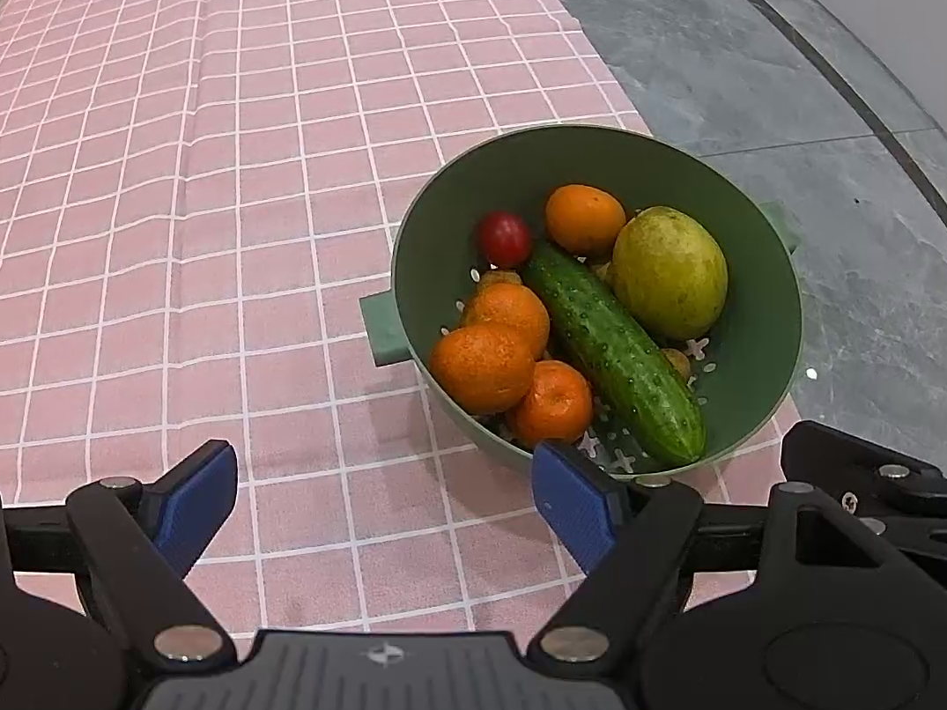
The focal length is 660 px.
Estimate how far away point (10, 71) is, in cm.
58.3
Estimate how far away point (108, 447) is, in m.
0.33
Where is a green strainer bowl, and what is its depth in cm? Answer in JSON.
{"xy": [432, 200], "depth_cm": 32.0}
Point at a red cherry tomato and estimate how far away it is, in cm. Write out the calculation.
Pixel: (505, 238)
Endpoints: (477, 240), (532, 240)
Span in the image = 532 - 477 = 55 px
Physical span ≈ 3.0 cm
Distance from the camera = focal length * physical span / span in the image = 660 * 3.0 / 55 = 36.0 cm
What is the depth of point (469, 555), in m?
0.29
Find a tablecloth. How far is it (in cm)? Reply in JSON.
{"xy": [204, 105], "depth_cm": 49.7}
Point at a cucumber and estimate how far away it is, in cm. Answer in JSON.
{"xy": [615, 354], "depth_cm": 29.7}
